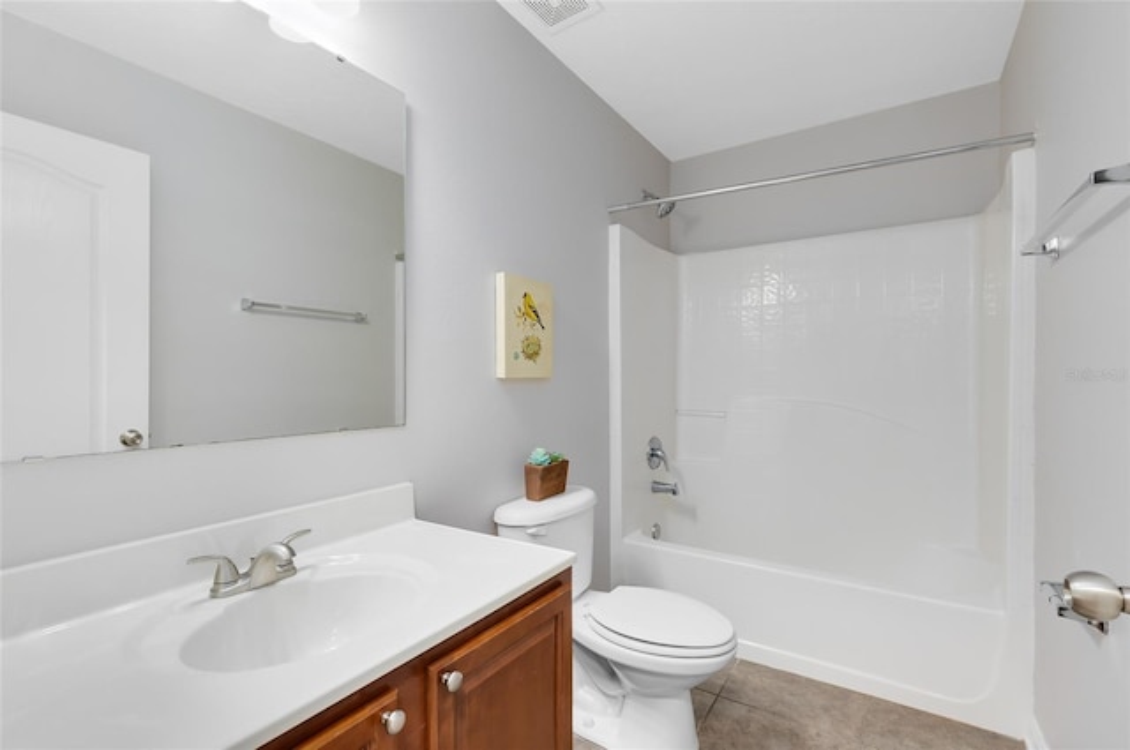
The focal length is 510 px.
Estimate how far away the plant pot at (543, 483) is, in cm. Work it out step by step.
Opposite edges: (524, 480), (567, 480)
Actual span ≈ 14.8 cm
Apparent span = 567 − 524 = 43 px
Distance from the camera = focal length × actual span / apparent span = 510 × 14.8 / 43 = 175.5 cm
